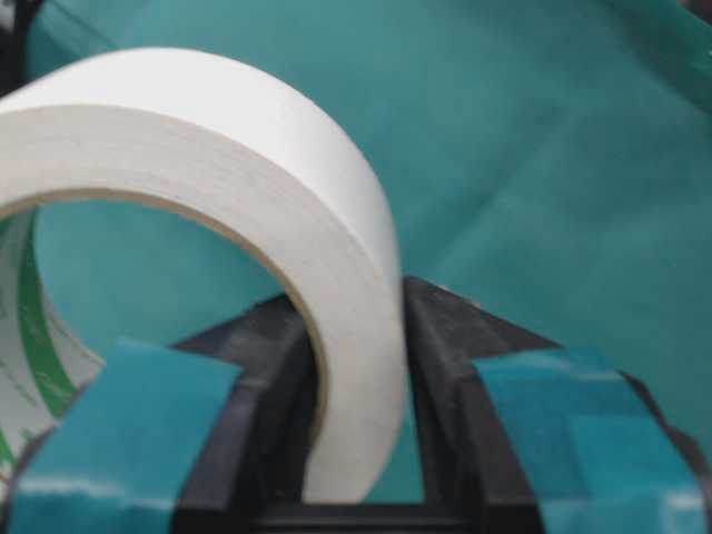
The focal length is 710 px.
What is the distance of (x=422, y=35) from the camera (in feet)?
1.274

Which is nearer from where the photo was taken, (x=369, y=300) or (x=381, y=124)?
(x=369, y=300)

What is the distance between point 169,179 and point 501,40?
0.297 m

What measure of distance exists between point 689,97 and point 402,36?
0.155 metres

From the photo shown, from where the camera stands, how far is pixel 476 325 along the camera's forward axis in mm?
109

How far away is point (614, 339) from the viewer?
0.308 m

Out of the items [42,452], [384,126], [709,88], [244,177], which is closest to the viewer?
[42,452]

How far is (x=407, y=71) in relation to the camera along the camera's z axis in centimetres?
38.9

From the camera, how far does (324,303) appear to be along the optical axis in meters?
0.117

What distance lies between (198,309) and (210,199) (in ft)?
1.057

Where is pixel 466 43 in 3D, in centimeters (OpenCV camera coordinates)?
(6.5, -11.5, 37.4)

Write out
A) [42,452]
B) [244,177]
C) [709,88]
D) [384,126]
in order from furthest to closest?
[384,126] > [709,88] > [244,177] > [42,452]

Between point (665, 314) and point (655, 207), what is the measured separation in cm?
4.7

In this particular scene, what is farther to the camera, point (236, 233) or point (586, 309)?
point (586, 309)

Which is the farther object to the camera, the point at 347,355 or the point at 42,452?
the point at 347,355

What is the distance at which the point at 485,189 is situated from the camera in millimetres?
352

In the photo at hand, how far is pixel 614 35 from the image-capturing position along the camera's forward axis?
1.093ft

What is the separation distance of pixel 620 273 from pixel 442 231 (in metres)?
0.088

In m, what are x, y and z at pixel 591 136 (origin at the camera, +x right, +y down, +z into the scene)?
(0.116, -0.059, 0.332)

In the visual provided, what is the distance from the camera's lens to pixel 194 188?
0.107 meters

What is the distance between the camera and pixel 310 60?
16.45 inches

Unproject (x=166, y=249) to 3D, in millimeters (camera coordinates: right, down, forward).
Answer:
(-110, -8, 439)
